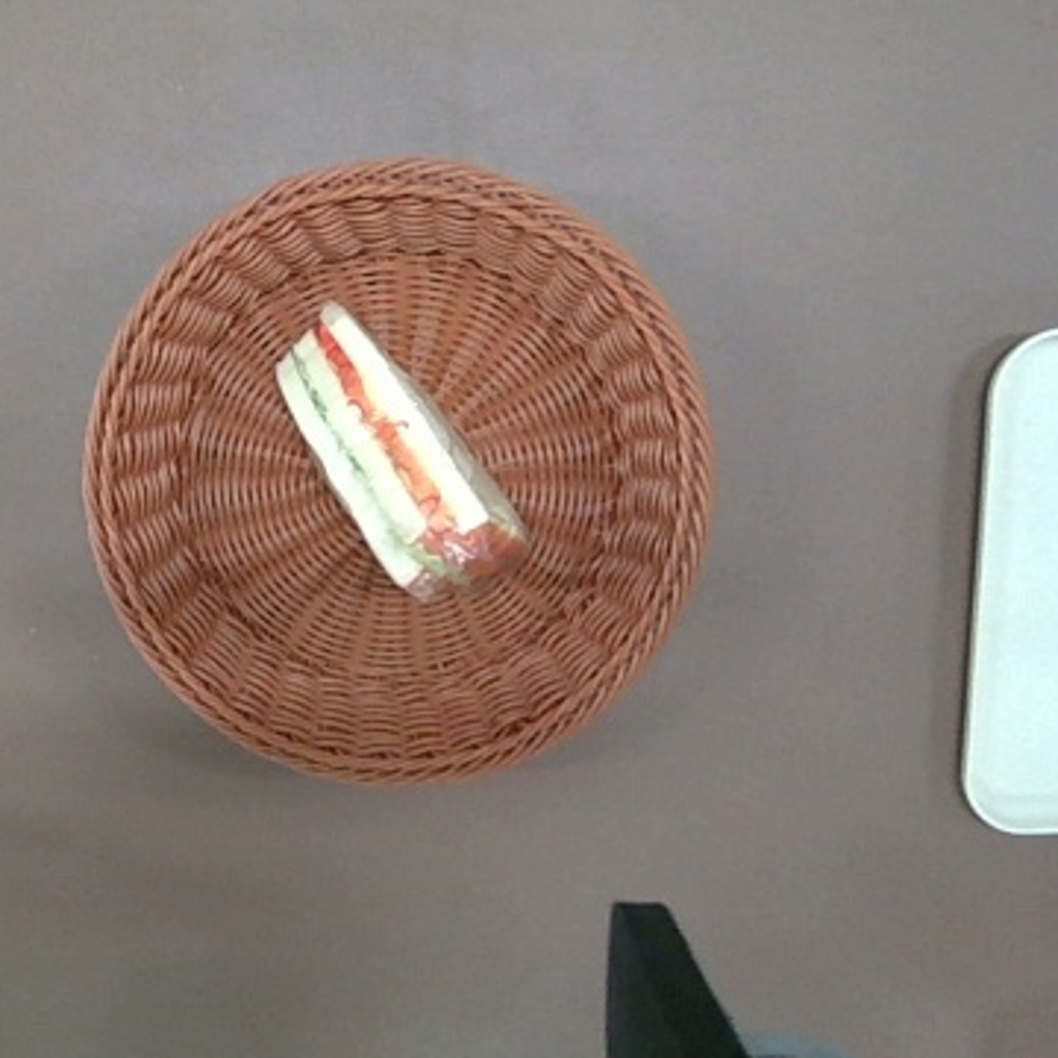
Could you tell me the width of the basket at 195,598? Approximately 292 mm
Which is nearer in depth, the sandwich at 395,454 or the basket at 195,598? The sandwich
